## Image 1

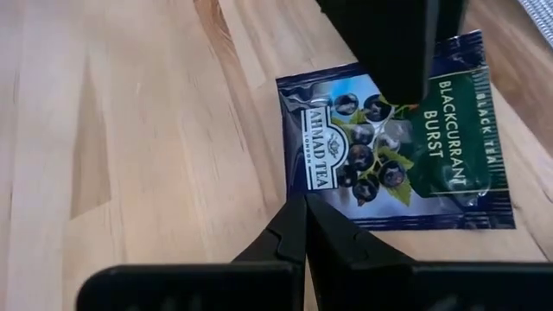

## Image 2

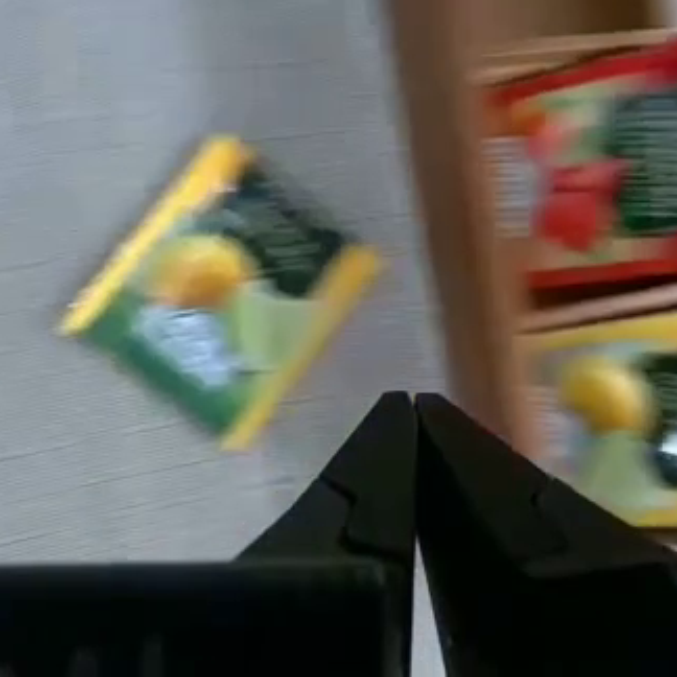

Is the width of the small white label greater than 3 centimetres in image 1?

no

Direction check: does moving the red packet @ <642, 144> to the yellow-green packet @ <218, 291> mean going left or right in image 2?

left

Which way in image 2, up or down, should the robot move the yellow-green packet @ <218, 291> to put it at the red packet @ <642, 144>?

up

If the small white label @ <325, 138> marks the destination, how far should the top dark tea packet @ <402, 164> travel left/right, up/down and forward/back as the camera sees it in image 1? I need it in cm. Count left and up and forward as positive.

+2.5, +1.0, +1.4

